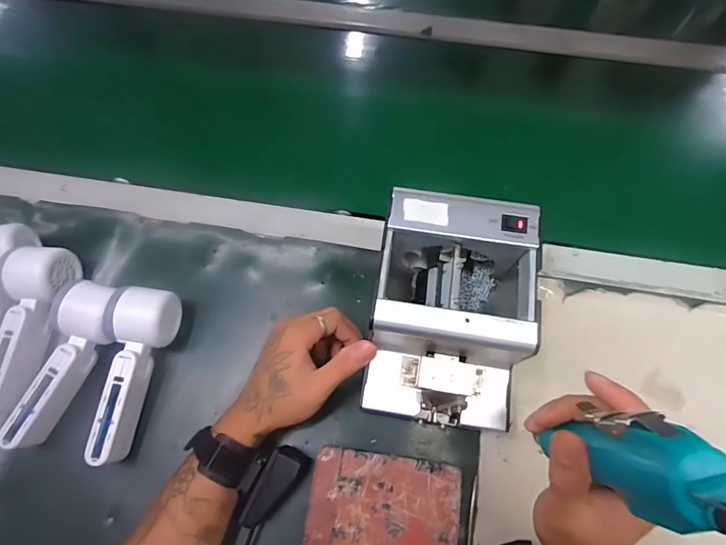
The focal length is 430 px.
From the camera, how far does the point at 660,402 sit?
1.459 ft

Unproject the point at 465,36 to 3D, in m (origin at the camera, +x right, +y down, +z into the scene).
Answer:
(0.150, -0.342, 0.630)

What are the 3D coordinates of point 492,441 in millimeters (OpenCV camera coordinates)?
(129, 167, 430)

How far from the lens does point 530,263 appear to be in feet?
1.128

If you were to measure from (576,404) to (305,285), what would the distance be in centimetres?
29.4

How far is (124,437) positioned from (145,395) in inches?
1.63

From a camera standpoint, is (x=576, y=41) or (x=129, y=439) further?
(x=576, y=41)

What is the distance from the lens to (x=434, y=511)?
0.373 metres

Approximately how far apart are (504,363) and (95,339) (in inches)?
15.34

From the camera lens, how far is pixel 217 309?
0.479m

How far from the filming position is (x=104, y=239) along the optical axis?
508mm

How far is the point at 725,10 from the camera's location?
0.710m

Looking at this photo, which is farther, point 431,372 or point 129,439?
point 129,439

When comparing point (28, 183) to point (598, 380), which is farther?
point (28, 183)

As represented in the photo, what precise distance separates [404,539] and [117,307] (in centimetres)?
33.6

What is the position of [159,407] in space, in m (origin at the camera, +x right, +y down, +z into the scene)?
(-0.208, 0.138, 0.443)

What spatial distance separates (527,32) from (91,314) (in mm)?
662

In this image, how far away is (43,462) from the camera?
1.377ft

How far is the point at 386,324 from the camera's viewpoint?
0.327 metres

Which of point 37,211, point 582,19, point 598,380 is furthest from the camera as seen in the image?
point 582,19

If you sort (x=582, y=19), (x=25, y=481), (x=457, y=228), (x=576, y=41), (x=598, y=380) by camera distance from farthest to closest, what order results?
(x=582, y=19)
(x=576, y=41)
(x=25, y=481)
(x=457, y=228)
(x=598, y=380)

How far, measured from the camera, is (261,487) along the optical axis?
382 mm

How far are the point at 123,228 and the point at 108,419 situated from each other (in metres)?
0.226
